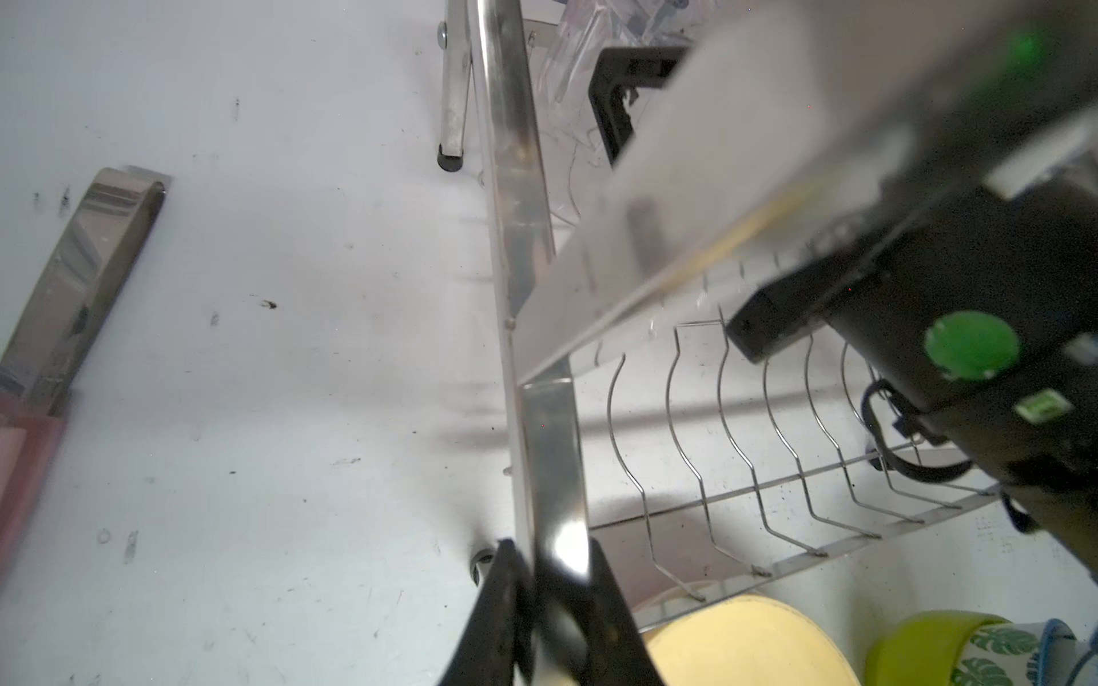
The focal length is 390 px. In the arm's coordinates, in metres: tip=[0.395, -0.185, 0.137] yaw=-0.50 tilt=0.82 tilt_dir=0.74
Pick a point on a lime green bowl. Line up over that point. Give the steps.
Lime green bowl: pixel (912, 658)
Where the gripper would land: (543, 557)
Offset right in the image ~ 0.252 m
Offset up in the image ~ -0.082 m
Image right, in the arm's axes = (cos(yaw), sin(yaw)) = (cos(-0.50), sin(-0.50)) = (0.878, -0.479)
Image up, in the arm's axes = (-sin(yaw), cos(yaw)) = (0.479, 0.878)
Move = offset right * image right + offset up * image up = 0.252 * (0.878, -0.479) + (-0.082) * (0.479, 0.878) = (0.182, -0.193) m
New position = tip + move = (0.395, -0.185) + (0.182, -0.193) = (0.577, -0.378) m
Distance to move = sqrt(0.182**2 + (-0.193)**2) = 0.265 m
Already lined up (within 0.02 m)? 0.265 >= 0.02, so no
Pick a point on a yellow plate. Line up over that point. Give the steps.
Yellow plate: pixel (749, 641)
Where the gripper would land: (543, 557)
Offset right in the image ~ 0.146 m
Offset up in the image ~ -0.064 m
Image right, in the arm's axes = (cos(yaw), sin(yaw)) = (cos(-0.50), sin(-0.50)) = (0.878, -0.479)
Image up, in the arm's axes = (-sin(yaw), cos(yaw)) = (0.479, 0.878)
Move = offset right * image right + offset up * image up = 0.146 * (0.878, -0.479) + (-0.064) * (0.479, 0.878) = (0.098, -0.126) m
New position = tip + move = (0.395, -0.185) + (0.098, -0.126) = (0.493, -0.311) m
Distance to move = sqrt(0.098**2 + (-0.126)**2) = 0.160 m
Already lined up (within 0.02 m)? 0.160 >= 0.02, so no
